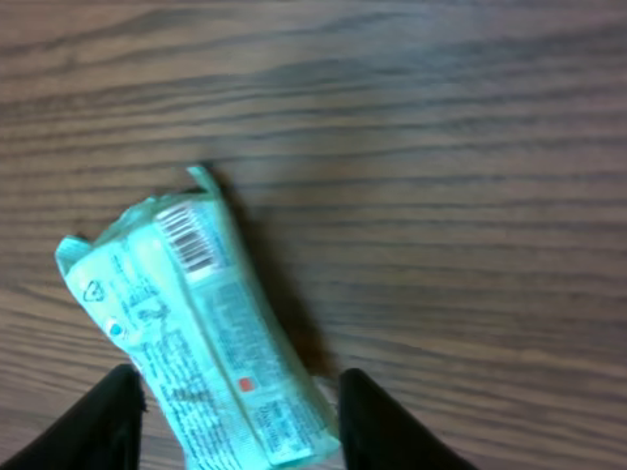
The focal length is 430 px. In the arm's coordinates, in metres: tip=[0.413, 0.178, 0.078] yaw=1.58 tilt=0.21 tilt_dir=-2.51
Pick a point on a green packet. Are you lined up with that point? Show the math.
Green packet: pixel (250, 411)
Going straight down, the gripper lands at: (277, 268)
Error right in the image ≈ -0.005 m
Error up in the image ≈ -0.038 m
Image right, in the arm's axes = (cos(yaw), sin(yaw)) = (cos(1.58), sin(1.58)) = (-0.009, 1.000)
Image up, in the arm's axes = (-sin(yaw), cos(yaw)) = (-1.000, -0.009)
Move = error right × image right + error up × image up = -0.005 × (-0.009, 1.000) + (-0.038) × (-1.000, -0.009) = (0.038, -0.005) m
Target = tip + move = (0.413, 0.178) + (0.038, -0.005) = (0.451, 0.173) m
Distance to move = √(0.038² + (-0.005)²) = 0.038 m
Lined up (within 0.02 m)? 0.038 ≥ 0.02, so no
